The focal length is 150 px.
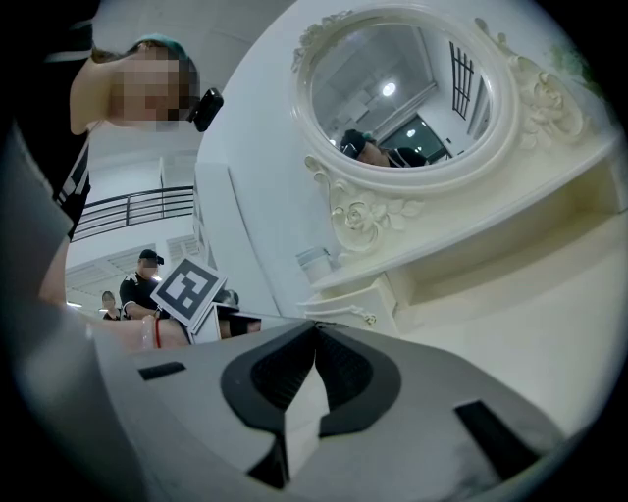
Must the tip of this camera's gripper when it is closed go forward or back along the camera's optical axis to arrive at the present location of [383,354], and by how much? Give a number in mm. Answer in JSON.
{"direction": "back", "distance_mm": 47}

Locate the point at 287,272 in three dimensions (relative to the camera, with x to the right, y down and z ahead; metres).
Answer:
(-0.135, 0.122, 0.713)

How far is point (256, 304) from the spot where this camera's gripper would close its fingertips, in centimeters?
82.5

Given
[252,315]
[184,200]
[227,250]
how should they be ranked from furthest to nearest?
[184,200] → [227,250] → [252,315]

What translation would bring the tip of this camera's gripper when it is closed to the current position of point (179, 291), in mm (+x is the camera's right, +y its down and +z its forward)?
(-130, -8, 9)

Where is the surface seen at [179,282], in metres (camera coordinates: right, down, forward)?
(-0.140, 0.037, 0.120)

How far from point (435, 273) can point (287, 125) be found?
70.2cm

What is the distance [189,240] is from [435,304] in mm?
3765

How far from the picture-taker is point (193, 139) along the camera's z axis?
298.8 cm

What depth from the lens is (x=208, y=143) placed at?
4.819 feet

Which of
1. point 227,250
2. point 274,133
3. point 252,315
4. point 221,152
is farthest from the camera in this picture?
point 221,152

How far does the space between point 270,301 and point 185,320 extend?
2.692ft

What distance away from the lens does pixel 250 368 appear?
5.1 centimetres

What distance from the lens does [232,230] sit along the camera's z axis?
34.50 inches

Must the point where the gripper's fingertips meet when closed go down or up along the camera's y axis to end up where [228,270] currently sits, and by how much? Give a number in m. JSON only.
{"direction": "down", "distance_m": 0.079}

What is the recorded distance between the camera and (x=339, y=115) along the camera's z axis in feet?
1.132

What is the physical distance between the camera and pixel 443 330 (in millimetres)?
126

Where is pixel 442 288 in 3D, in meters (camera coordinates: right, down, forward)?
(0.218, 0.071, 0.202)

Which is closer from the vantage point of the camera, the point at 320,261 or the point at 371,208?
the point at 371,208

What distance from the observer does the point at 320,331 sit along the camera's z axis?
0.094m

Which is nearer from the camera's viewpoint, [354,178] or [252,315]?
[252,315]

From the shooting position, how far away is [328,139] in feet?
1.165

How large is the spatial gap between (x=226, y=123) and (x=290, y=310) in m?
1.619

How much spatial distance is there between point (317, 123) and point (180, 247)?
12.301 ft

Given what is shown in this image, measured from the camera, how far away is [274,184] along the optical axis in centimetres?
64.2

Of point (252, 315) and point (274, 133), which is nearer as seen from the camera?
point (252, 315)

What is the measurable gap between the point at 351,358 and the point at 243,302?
0.854m
